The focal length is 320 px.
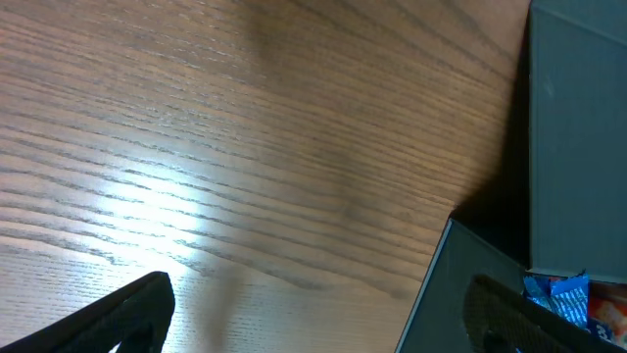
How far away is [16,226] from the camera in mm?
197

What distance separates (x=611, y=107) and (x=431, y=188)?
13.9cm

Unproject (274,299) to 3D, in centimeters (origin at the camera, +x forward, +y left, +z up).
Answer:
(25.5, 3.3, -9.8)

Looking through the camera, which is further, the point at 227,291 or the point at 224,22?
the point at 227,291

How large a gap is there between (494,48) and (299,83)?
0.474 ft

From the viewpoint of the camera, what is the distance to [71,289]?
8.55 inches

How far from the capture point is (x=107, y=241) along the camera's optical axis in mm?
212

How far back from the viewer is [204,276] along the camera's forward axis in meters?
0.236

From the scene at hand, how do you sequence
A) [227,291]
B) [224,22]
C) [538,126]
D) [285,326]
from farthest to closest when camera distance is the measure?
[285,326] → [227,291] → [538,126] → [224,22]

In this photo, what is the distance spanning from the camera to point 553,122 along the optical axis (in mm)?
211

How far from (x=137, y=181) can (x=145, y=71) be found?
70 mm

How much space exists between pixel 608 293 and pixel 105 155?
381 mm

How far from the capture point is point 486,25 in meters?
0.220

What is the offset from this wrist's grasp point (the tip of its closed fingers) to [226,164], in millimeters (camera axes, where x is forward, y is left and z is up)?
(117, 58, 42)

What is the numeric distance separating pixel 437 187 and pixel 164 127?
0.669ft

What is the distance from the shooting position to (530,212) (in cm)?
19.7

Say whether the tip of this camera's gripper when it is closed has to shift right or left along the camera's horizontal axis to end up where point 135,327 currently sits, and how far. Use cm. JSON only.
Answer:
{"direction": "left", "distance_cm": 4.4}

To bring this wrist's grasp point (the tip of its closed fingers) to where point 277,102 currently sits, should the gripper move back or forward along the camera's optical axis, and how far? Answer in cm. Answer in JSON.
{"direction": "forward", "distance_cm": 11.2}

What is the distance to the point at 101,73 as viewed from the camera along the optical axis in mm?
181

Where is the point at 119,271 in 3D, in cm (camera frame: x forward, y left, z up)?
(22.1, 13.8, -6.6)

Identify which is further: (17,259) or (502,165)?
(502,165)

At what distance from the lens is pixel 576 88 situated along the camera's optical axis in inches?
8.74

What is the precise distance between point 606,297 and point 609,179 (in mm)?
104

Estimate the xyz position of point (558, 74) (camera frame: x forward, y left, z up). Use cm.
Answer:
(22.0, -17.0, 7.2)

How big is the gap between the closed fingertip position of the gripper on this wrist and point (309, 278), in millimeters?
168

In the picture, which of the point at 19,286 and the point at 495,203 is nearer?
the point at 19,286

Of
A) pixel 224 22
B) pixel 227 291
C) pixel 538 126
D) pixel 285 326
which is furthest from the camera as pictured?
pixel 285 326
